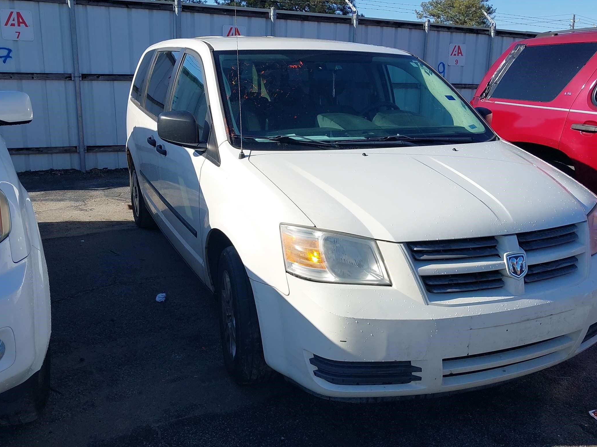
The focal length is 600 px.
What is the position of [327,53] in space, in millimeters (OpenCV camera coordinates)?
(195, -1146, 4062)

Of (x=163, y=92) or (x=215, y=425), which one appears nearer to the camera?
(x=215, y=425)

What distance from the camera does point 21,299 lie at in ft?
6.58

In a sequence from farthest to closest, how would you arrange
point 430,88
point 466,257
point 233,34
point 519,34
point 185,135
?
point 519,34 → point 233,34 → point 430,88 → point 185,135 → point 466,257

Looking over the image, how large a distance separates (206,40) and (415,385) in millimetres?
2865

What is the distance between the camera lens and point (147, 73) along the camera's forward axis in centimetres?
538

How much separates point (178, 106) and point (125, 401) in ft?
6.80

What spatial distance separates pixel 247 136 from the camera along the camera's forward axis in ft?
11.0

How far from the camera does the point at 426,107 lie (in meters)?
4.01

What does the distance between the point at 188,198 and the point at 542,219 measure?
2.07m

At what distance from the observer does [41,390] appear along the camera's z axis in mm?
2330

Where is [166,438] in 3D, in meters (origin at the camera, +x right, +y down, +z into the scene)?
(-0.60, 0.97, 2.69)

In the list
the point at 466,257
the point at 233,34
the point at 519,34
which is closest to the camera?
the point at 466,257

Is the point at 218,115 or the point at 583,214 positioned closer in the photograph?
the point at 583,214

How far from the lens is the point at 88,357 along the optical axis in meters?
3.44

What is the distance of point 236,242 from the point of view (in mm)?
2894

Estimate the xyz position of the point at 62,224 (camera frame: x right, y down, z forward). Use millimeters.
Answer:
(-2477, 11, 6286)

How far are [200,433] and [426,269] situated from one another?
1278 millimetres

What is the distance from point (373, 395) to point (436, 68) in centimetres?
1007

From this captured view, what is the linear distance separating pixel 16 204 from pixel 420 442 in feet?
6.48

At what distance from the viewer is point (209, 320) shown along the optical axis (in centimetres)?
398

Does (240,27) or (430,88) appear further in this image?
(240,27)

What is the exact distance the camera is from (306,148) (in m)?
3.31
